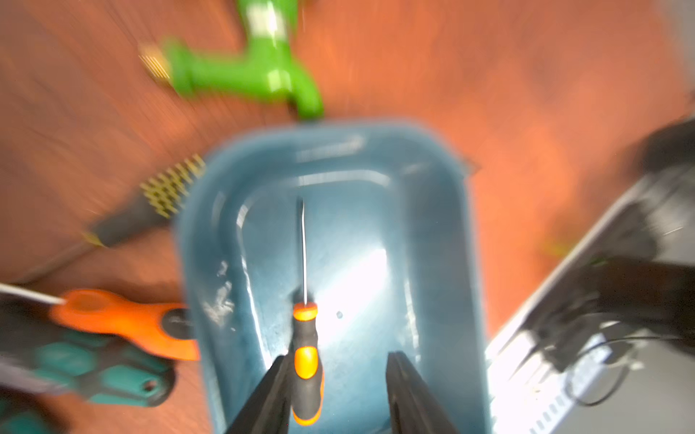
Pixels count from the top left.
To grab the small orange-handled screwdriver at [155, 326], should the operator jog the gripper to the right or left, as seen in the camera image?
left

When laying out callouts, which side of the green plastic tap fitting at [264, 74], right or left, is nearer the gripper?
right

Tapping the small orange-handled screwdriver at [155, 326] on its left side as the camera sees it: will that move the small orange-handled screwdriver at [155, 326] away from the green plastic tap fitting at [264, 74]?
no

